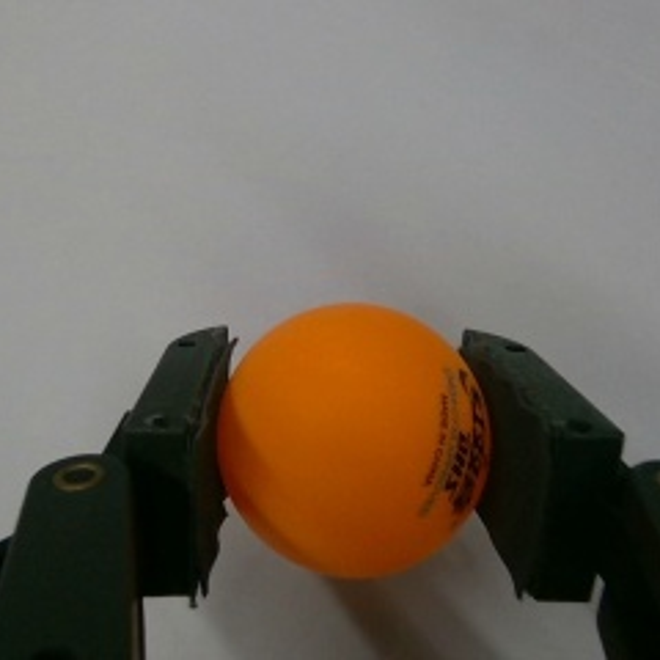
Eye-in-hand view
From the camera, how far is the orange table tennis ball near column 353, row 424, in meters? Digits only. 0.068
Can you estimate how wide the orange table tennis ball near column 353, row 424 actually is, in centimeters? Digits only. 3.3
